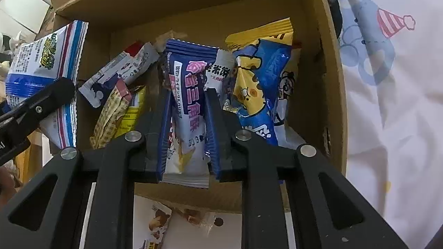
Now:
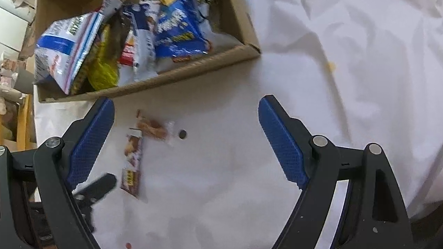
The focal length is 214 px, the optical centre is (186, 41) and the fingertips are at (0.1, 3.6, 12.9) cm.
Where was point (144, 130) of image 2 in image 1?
[175, 210]
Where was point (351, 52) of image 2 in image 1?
[407, 172]
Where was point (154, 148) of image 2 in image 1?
[182, 229]
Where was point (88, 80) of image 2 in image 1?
[113, 139]
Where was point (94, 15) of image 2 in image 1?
[128, 68]
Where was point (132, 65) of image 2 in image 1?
[181, 157]
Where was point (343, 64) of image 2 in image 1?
[397, 184]
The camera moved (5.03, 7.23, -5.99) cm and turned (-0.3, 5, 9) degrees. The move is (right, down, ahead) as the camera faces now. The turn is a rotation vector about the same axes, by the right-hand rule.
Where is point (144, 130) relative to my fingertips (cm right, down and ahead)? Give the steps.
In image 1: (175, 210)
Lens distortion: too large to triangulate
Depth ≈ 23.5 cm
Right of the camera ≈ -4.9 cm
Down from the camera ≈ 10.6 cm
From the fingertips = (right, down, depth) − fingertips = (-4.9, 10.6, 23.5) − (0.1, 3.6, 12.9) = (-5.0, 7.0, 10.6) cm
If I closed now, would that point be between the fingertips? no
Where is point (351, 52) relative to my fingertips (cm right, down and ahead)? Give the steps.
In image 1: (407, 172)
Lens distortion: too large to triangulate
Depth ≈ 15.4 cm
Right of the camera ≈ 15.3 cm
Down from the camera ≈ 1.0 cm
From the fingertips = (right, down, depth) − fingertips = (15.3, 1.0, 15.4) − (0.1, 3.6, 12.9) = (15.2, -2.6, 2.5) cm
If I closed now, would that point be between the fingertips? no
